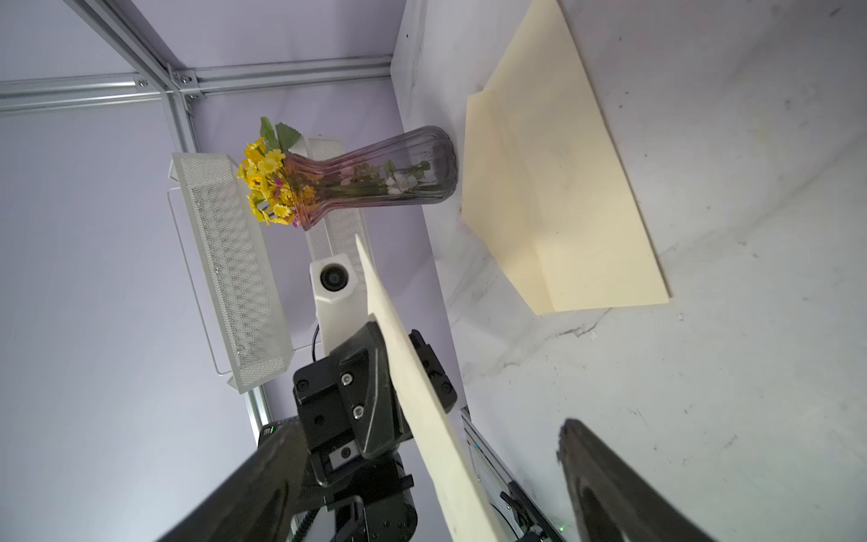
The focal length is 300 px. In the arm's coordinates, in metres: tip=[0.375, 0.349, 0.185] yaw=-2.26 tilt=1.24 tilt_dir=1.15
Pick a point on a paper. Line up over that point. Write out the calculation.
Paper: at (549, 202)
Where the gripper would land: (782, 300)
Offset right in the picture ≈ -0.150 m
Offset up in the picture ≈ -0.034 m (as if seen from straight overhead; perspective puts the point's pixel above the landing spot)
Picture right, in the arm's axes = (cos(yaw), sin(yaw)) = (cos(-2.26), sin(-2.26)) = (-0.636, -0.772)
Picture up, in the arm's axes = (-sin(yaw), cos(yaw)) = (0.772, -0.636)
Move = offset right × picture right + offset up × picture up = -0.150 × (-0.636, -0.772) + (-0.034) × (0.772, -0.636) = (0.069, 0.137) m
Goal = tip + move = (0.375, 0.349) + (0.069, 0.137) = (0.444, 0.486) m
Distance to move = √(0.069² + 0.137²) = 0.153 m
Lined up to begin with (within 0.02 m)? 0.153 ≥ 0.02, so no
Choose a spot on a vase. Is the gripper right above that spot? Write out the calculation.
Vase: at (402, 170)
Where the gripper would land: (782, 300)
Offset right in the picture ≈ -0.341 m
Offset up in the picture ≈ -0.079 m (as if seen from straight overhead; perspective puts the point's pixel above the landing spot)
Picture right, in the arm's axes = (cos(yaw), sin(yaw)) = (cos(-2.26), sin(-2.26)) = (-0.636, -0.772)
Picture up, in the arm's axes = (-sin(yaw), cos(yaw)) = (0.772, -0.636)
Move = offset right × picture right + offset up × picture up = -0.341 × (-0.636, -0.772) + (-0.079) × (0.772, -0.636) = (0.156, 0.313) m
Goal = tip + move = (0.375, 0.349) + (0.156, 0.313) = (0.531, 0.662) m
Distance to move = √(0.156² + 0.313²) = 0.350 m
Lined up (within 0.02 m)? 0.350 ≥ 0.02, so no
